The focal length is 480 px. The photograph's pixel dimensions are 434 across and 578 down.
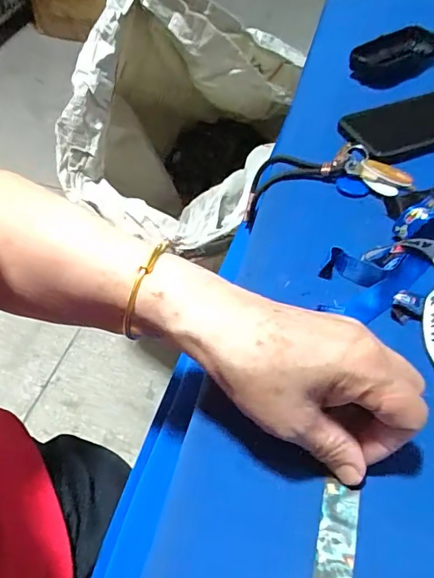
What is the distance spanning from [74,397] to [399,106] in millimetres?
938

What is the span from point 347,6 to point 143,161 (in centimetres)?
47.2

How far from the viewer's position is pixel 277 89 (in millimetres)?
911

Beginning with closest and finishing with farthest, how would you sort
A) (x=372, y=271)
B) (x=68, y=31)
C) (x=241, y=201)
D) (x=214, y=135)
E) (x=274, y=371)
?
(x=274, y=371) < (x=372, y=271) < (x=241, y=201) < (x=214, y=135) < (x=68, y=31)

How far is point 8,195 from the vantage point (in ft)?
1.107

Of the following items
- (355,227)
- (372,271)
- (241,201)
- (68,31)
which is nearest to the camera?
(372,271)

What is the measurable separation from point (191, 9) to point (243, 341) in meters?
0.723

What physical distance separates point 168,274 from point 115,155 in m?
0.835

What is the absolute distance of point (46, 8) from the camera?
2.437 m

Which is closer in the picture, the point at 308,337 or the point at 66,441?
the point at 308,337

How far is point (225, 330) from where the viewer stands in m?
0.250

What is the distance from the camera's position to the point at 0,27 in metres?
2.463

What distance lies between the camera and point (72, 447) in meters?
0.447

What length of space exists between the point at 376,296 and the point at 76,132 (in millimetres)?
617

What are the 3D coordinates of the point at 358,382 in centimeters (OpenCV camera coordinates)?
(7.0, 4.7, 24.0)

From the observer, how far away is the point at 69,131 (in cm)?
80.1

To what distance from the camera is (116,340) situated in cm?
122.0

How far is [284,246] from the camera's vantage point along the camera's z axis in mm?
497

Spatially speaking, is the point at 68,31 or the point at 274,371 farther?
the point at 68,31

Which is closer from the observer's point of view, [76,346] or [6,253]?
[6,253]

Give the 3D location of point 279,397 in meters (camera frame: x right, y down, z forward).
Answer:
(0.031, 0.056, 0.243)

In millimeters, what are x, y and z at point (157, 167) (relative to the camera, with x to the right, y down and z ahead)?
(-134, -269, 1089)

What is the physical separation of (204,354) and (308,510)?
0.365ft
